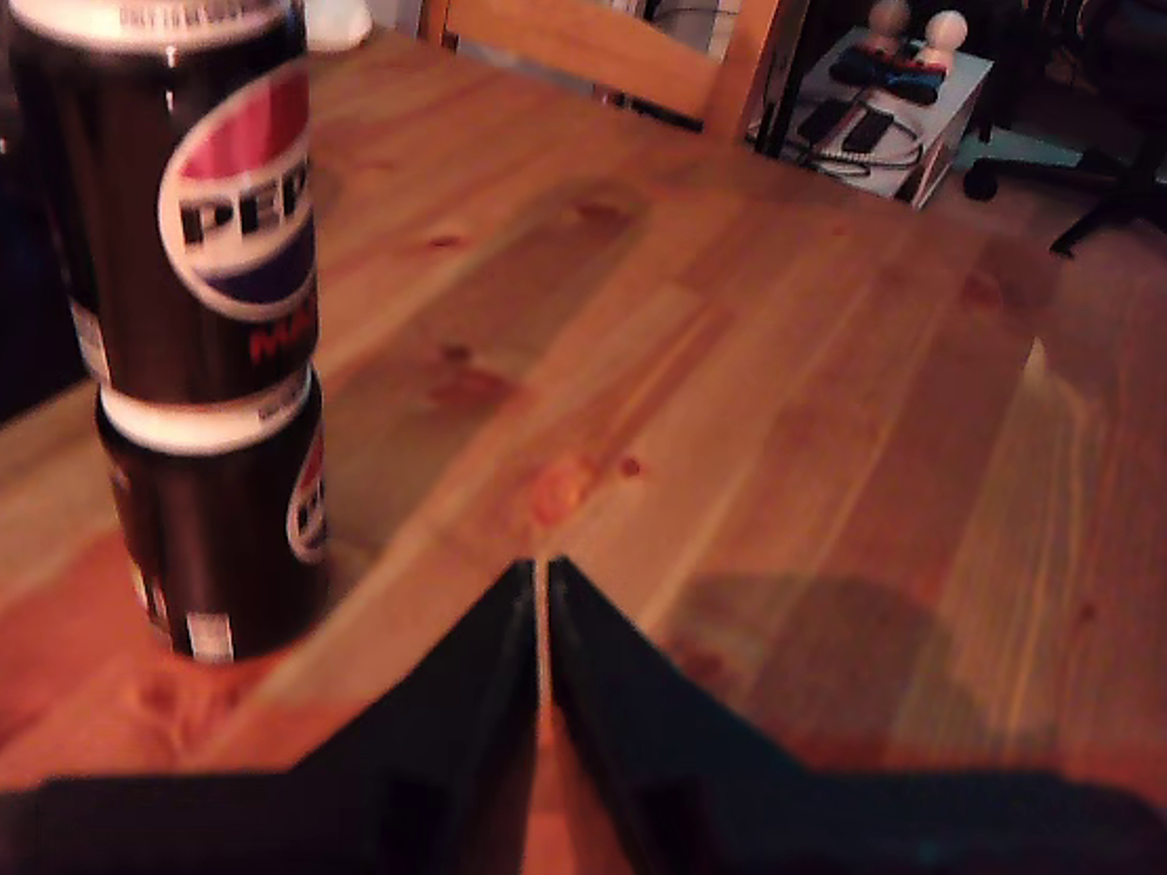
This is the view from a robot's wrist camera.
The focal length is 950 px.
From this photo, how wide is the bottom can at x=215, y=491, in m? 0.059 m
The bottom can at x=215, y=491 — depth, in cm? 27.1 cm
